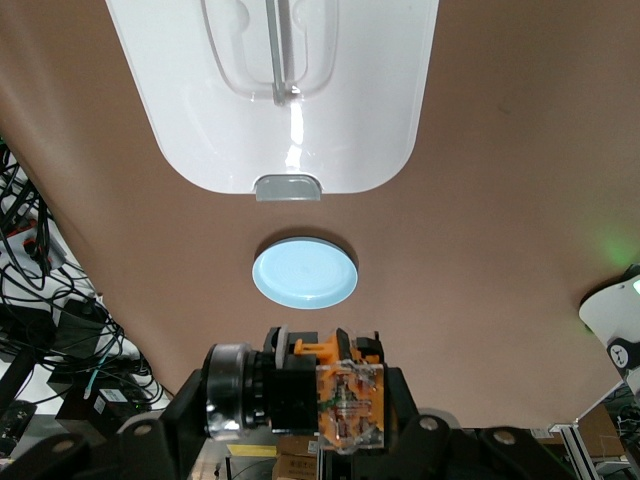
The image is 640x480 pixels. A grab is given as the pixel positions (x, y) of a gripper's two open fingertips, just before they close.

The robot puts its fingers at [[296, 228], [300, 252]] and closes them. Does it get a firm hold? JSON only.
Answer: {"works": true}

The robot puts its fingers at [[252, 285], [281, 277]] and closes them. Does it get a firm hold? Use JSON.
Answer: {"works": true}

